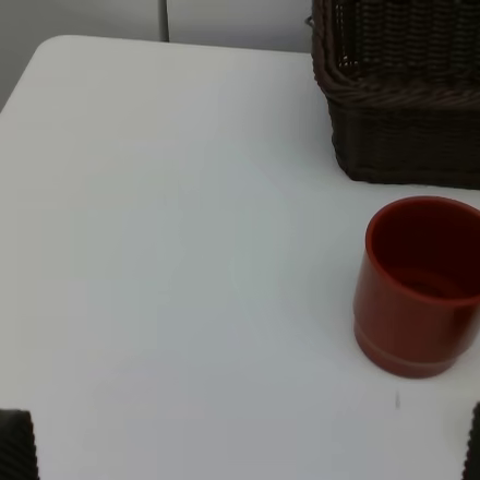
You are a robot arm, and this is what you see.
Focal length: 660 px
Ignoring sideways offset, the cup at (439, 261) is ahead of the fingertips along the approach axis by 28.7 cm.
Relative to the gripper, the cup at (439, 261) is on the right.
